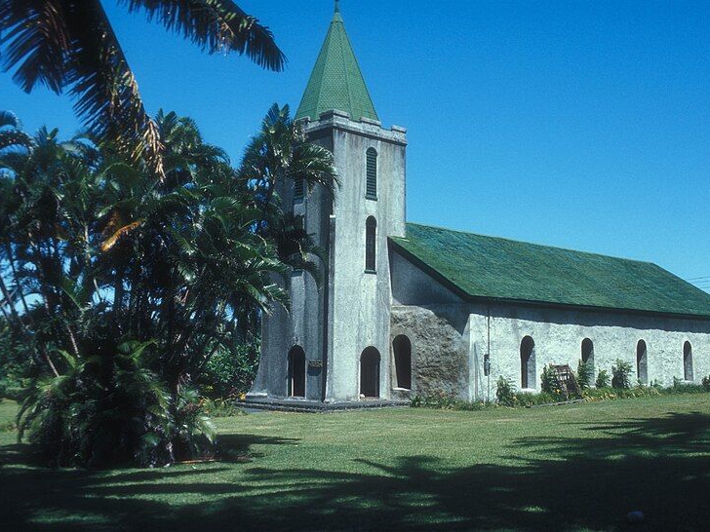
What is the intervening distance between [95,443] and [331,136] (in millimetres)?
18867

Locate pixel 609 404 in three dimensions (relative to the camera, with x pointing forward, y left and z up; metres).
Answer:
(30.28, -9.79, -5.36)

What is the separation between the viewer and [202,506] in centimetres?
1107

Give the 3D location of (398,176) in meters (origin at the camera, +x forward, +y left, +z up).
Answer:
(34.36, -1.89, 3.89)

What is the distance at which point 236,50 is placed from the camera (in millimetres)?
13377

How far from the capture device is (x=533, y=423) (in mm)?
23158

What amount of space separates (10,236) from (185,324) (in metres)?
4.07

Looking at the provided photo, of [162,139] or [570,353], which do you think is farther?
[570,353]

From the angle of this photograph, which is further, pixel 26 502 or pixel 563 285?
pixel 563 285

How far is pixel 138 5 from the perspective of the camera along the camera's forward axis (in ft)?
42.5

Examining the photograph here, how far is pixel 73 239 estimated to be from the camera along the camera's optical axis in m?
16.3

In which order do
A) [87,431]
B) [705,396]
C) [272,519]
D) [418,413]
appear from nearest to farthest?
[272,519] → [87,431] → [418,413] → [705,396]

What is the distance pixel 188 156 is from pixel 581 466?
37.1 feet

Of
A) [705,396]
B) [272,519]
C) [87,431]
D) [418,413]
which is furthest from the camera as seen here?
[705,396]

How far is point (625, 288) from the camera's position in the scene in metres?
41.7

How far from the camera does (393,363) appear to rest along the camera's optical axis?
33.6 m

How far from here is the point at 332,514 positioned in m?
10.3

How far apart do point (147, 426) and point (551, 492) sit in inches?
326

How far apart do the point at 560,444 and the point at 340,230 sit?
16283 millimetres

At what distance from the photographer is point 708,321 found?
144 ft

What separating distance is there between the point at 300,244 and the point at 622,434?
30.1 feet

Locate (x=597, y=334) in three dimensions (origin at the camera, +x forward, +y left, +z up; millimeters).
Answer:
(36747, -11338, -3217)

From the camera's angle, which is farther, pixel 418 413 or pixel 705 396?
pixel 705 396
